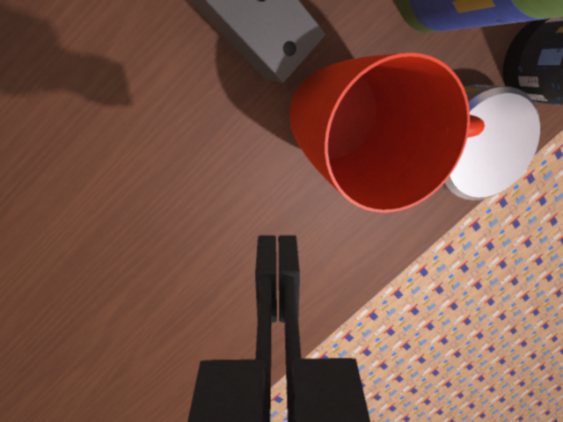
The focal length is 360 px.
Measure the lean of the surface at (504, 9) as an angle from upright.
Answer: 0°
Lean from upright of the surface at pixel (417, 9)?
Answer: 0°
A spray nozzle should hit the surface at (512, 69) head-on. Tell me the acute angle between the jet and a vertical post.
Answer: 90°
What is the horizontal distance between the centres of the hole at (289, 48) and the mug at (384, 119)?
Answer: 6.2 centimeters
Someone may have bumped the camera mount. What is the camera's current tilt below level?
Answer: 64°
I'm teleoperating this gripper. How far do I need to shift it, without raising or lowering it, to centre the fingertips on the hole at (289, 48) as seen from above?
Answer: 7.7 centimeters
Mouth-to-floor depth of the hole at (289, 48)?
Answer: 0.6 centimeters
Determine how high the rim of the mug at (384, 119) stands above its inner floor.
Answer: 8.8 centimeters
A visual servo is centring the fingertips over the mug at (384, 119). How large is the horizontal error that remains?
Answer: 7.9 centimeters
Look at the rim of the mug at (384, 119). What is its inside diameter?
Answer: 7.5 centimeters
